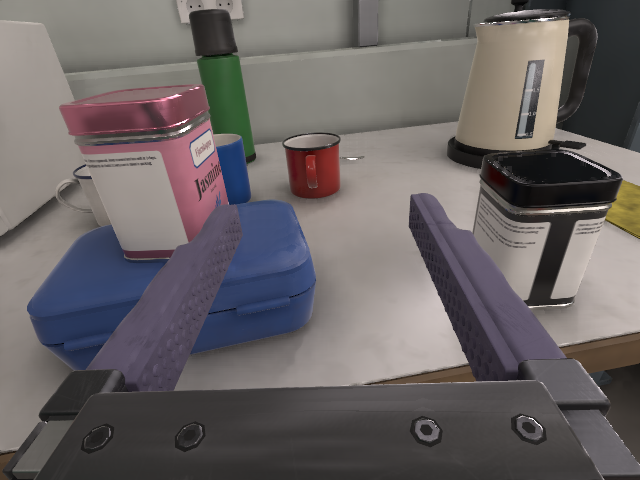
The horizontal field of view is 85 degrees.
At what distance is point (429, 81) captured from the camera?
850mm

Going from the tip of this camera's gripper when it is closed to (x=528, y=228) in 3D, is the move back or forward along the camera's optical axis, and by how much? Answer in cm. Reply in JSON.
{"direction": "forward", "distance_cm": 9.2}

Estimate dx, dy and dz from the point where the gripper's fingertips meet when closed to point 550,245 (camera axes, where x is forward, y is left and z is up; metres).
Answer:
(0.099, -0.174, -0.016)

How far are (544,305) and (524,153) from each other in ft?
0.43

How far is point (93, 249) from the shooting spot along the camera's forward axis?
0.967 feet

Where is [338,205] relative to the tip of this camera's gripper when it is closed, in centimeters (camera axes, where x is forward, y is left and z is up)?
(34.1, -2.5, 3.8)

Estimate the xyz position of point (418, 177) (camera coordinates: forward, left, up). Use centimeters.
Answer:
(57.9, -16.3, 10.4)

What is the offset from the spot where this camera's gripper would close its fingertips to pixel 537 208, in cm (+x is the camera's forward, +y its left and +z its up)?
(8.4, -15.5, 1.1)

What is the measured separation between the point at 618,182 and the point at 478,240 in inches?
4.23

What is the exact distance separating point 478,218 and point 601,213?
0.288ft

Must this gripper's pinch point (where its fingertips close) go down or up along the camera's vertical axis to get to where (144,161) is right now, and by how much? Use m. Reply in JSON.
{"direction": "up", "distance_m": 0.039}

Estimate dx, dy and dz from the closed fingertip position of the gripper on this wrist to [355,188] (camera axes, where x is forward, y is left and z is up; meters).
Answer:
(0.391, -0.055, 0.070)

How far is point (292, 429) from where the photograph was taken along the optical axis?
0.181ft

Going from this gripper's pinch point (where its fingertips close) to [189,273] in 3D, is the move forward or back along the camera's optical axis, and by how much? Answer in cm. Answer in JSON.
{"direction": "back", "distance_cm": 5.2}

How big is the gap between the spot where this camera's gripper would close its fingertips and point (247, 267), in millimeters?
110

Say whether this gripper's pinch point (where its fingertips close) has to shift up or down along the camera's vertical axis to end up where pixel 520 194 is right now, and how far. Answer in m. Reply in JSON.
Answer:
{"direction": "up", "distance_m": 0.021}

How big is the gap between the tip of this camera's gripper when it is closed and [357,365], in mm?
146

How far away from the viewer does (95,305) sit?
23.9 centimetres

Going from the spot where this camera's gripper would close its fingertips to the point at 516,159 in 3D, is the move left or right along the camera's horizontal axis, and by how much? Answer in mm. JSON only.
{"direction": "right", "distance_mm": 161}

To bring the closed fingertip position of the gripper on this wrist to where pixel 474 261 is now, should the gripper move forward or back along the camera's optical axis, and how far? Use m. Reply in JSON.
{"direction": "back", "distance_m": 0.059}
